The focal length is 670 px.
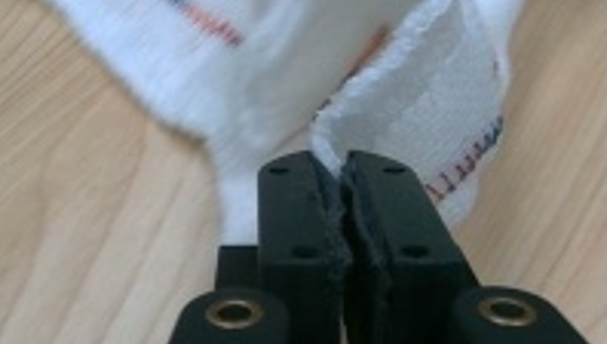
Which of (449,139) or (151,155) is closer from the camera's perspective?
(449,139)

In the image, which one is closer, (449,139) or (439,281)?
(439,281)

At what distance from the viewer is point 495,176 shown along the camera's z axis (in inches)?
6.19

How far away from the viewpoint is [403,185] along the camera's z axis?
0.103m

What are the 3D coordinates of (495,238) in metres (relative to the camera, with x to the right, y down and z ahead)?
(0.042, 0.015, 0.148)

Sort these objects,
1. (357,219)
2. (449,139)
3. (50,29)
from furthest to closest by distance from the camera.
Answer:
(50,29), (449,139), (357,219)

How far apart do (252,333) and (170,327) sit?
73mm

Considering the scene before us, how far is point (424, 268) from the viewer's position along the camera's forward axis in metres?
0.082

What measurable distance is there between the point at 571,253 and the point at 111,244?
0.338 feet

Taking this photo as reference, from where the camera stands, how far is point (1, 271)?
14.9 centimetres

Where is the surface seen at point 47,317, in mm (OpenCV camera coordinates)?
(-56, 32, 143)

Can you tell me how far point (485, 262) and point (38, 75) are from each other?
126 mm

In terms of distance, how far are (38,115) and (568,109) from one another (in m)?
0.135

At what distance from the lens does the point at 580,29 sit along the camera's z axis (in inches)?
7.12

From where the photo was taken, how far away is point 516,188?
0.155 m

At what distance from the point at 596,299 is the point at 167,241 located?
3.71 inches

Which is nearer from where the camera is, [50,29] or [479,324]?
[479,324]

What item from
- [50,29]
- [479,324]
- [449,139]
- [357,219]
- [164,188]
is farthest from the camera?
[50,29]

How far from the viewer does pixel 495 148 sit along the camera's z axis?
0.490 ft

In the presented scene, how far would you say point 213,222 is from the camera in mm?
154

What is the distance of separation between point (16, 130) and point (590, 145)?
0.143 m

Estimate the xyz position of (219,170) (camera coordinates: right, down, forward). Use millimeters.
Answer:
(-20, 0, 160)

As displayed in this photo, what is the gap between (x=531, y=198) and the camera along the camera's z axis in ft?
0.503
